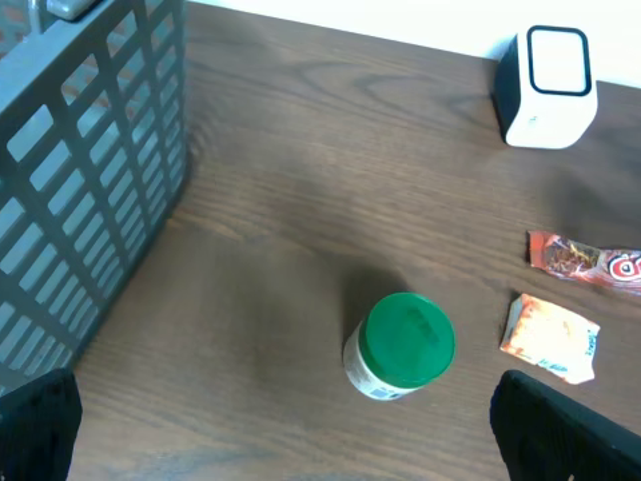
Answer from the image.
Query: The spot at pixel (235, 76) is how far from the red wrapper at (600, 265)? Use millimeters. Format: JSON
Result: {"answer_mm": 449}
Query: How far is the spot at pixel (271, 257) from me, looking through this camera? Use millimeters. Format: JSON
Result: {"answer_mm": 422}
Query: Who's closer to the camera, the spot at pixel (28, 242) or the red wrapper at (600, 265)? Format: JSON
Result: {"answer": "spot at pixel (28, 242)"}
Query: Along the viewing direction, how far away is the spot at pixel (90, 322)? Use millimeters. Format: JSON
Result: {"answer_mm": 323}
